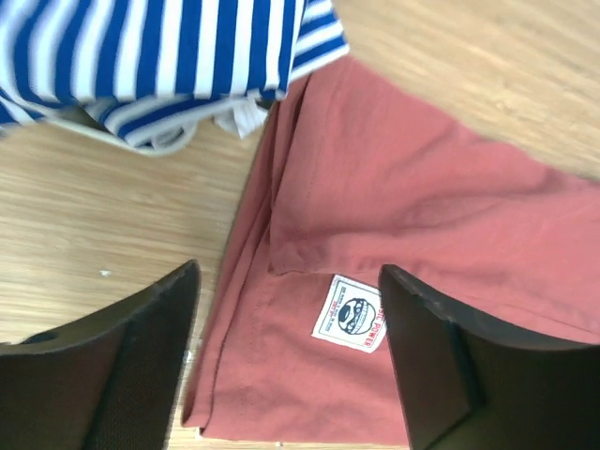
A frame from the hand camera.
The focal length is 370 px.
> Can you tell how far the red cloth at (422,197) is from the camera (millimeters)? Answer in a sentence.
Seen from the camera, the red cloth at (422,197) lies at a depth of 239 millimeters.
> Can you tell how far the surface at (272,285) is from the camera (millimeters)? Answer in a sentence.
Seen from the camera, the surface at (272,285) lies at a depth of 208 millimeters.
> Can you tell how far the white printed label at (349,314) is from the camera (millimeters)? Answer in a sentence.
Seen from the camera, the white printed label at (349,314) lies at a depth of 223 millimeters.
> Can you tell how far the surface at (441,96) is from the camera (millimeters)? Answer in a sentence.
Seen from the camera, the surface at (441,96) lies at a depth of 240 millimeters.
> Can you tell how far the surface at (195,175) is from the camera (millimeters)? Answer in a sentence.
Seen from the camera, the surface at (195,175) lies at a depth of 192 millimeters.
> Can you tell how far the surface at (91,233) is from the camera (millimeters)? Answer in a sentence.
Seen from the camera, the surface at (91,233) lies at a depth of 177 millimeters.
